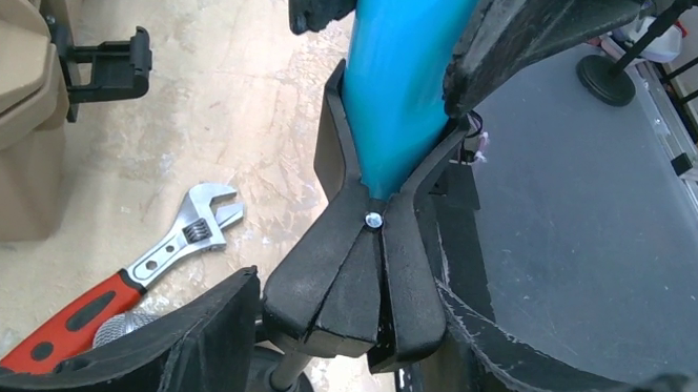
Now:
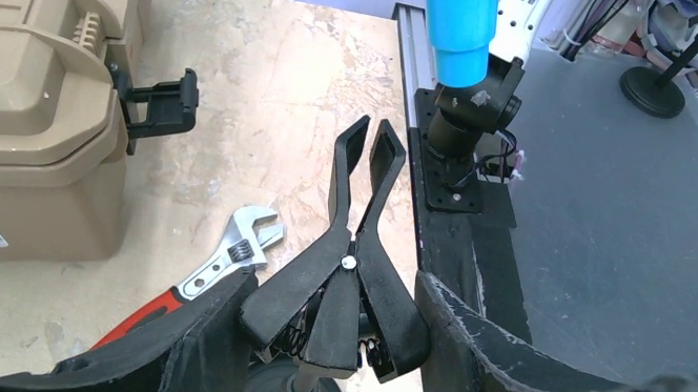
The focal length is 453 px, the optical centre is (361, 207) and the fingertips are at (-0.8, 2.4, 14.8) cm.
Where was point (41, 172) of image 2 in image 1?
out of view
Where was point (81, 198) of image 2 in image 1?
[11, 168]
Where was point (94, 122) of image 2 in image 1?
[27, 80]
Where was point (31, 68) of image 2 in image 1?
out of view
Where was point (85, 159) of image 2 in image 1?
[17, 122]
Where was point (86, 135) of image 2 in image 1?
[18, 94]
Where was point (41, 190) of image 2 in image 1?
out of view
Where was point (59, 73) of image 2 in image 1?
out of view
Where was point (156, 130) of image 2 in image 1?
[102, 94]
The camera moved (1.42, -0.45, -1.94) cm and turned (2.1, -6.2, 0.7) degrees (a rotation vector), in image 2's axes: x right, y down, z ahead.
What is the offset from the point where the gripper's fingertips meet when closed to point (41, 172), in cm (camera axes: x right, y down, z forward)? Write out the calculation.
Same point in image 1: out of view, so can't triangulate
Depth by eye ≈ 27.0 cm
Right of the camera ≈ -19.3 cm
Down from the camera ≈ -2.1 cm
Offset = (right, down, depth) - fingertips = (-19.3, -2.1, 27.0) - (-0.8, 2.4, 14.8) = (-18.5, -4.5, 12.2) cm
Is that point where the fingertips would close? no
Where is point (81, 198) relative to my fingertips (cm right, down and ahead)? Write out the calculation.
Same point in image 1: (11, 168)
Lens distortion: small
Corrected for the turn = (11, 168) rotated by (-2.1, 6.2, -0.7) degrees = (84, 191)
Parallax in y = 191 - 198 = -7 px, too small to triangulate
Depth by eye ≈ 32.4 cm
Right of the camera ≈ -20.2 cm
Down from the camera ≈ -0.7 cm
Offset = (right, down, depth) - fingertips = (-20.2, -0.7, 32.4) - (-0.8, 2.4, 14.8) = (-19.4, -3.1, 17.6) cm
Is that point where the fingertips would close? no
